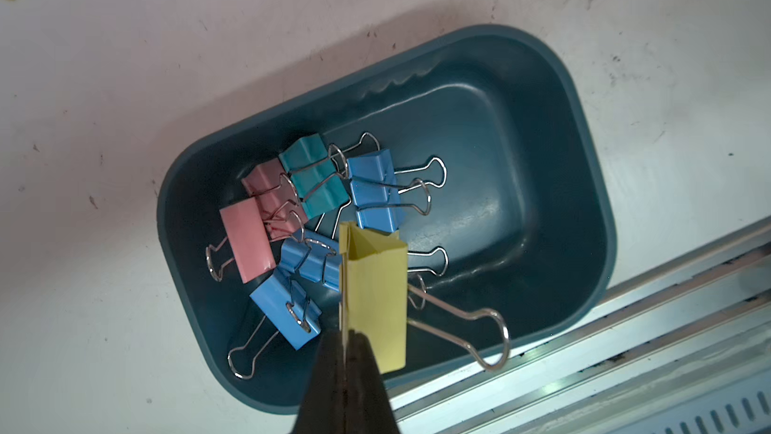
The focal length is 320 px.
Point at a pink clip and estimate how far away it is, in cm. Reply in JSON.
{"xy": [274, 192], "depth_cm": 21.7}
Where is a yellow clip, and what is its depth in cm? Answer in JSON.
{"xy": [375, 253], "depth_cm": 11.4}
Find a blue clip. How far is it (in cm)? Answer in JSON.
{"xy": [281, 298], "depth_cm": 21.7}
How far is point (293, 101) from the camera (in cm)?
17.4
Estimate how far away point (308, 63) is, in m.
0.236
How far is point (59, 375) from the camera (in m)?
0.277
